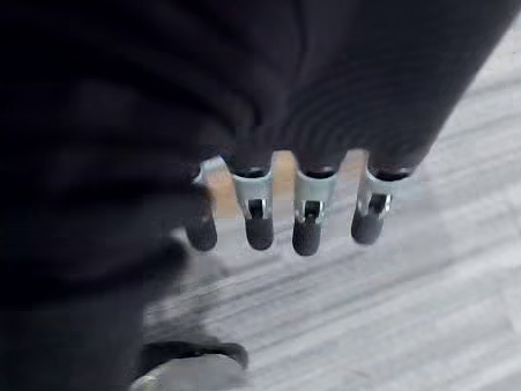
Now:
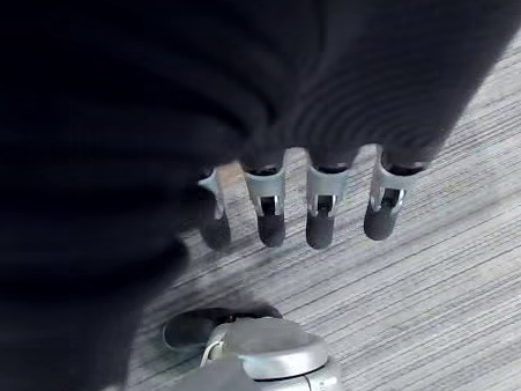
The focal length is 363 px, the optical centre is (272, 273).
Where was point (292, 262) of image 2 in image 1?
[262, 300]
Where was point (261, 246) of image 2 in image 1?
[232, 283]
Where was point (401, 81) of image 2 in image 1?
on the gripper
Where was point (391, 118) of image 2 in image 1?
on the gripper
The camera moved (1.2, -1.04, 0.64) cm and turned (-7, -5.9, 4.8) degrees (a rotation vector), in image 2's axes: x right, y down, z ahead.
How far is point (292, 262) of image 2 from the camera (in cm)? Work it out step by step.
Match in image 1: (262, 300)
Lens distortion: small
With the camera's turn undone = (262, 300) rotated by (7, 5.9, -4.8) degrees = (300, 255)
Disparity in x = 300 - 292 = 8 px, too small to triangulate
Depth by eye: about 56.8 cm
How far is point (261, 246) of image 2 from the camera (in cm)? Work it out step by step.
Match in image 1: (232, 283)
Lens distortion: small
With the camera's turn undone = (232, 283) rotated by (7, 5.9, -4.8) degrees = (269, 240)
Disparity in x = 269 - 261 = 8 px, too small to triangulate
Depth by eye: about 56.6 cm
